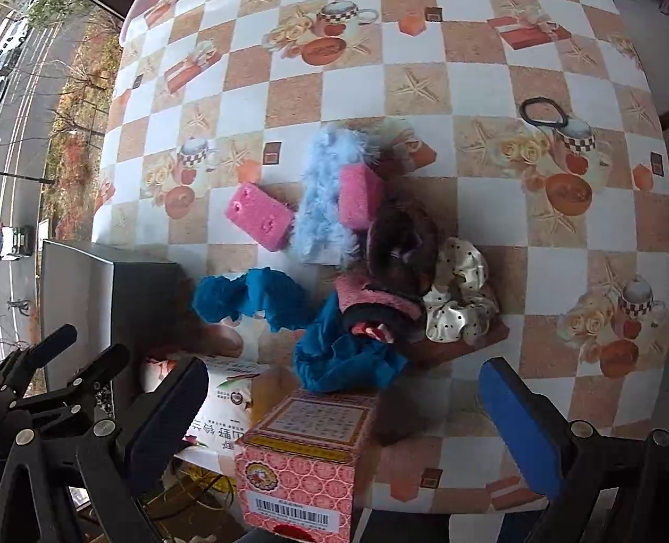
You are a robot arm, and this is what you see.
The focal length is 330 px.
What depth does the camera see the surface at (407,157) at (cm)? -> It's about 28.7 cm away.
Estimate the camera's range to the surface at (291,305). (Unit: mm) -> Close to 285 mm.
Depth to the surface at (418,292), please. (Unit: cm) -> Around 22.3 cm.
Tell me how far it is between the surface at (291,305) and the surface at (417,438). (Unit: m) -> ~0.182 m
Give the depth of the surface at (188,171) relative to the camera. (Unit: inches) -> 14.0 in, roughly.
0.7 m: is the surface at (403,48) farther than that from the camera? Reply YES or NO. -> NO
